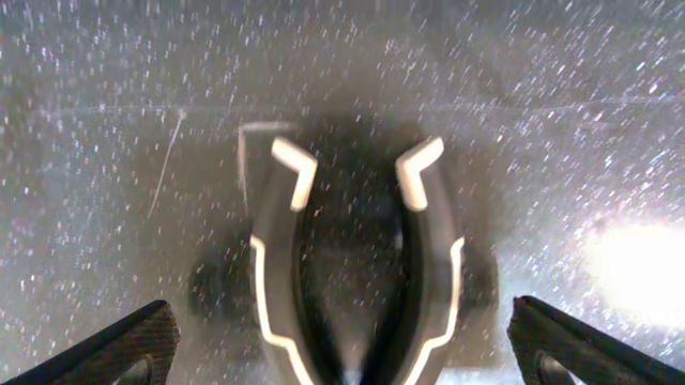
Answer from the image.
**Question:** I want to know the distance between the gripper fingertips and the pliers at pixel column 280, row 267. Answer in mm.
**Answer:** 23 millimeters.

